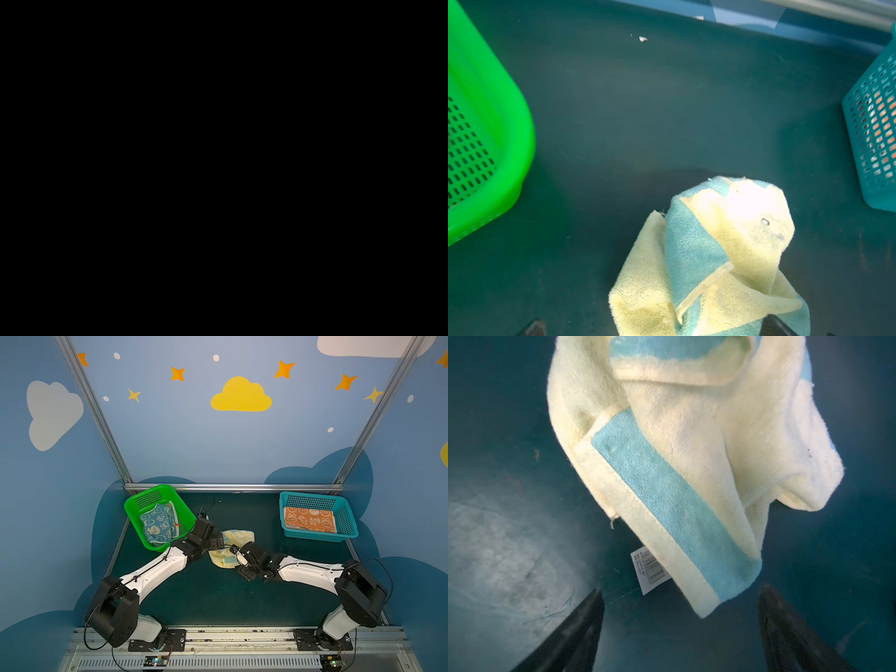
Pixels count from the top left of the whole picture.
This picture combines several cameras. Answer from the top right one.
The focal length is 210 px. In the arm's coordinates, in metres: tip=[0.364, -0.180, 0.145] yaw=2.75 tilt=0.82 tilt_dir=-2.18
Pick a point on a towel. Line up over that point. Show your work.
Towel: at (714, 258)
Going straight down, the gripper lands at: (626, 298)
Offset right in the picture ≈ 0.074 m
Offset up in the picture ≈ 0.030 m
Picture right, in the arm's axes = (cos(yaw), sin(yaw)) = (cos(2.75), sin(2.75)) = (-0.924, 0.382)
Picture up, in the arm's axes = (-sin(yaw), cos(yaw)) = (-0.382, -0.924)
Move = offset right × picture right + offset up × picture up = 0.074 × (-0.924, 0.382) + 0.030 × (-0.382, -0.924) = (-0.080, 0.001) m
Goal = tip + move = (0.364, -0.180) + (-0.080, 0.001) = (0.284, -0.179) m
Length of the move = √((-0.080)² + 0.001²) = 0.080 m
Lined up before the move (within 0.02 m)? 0.080 ≥ 0.02, so no
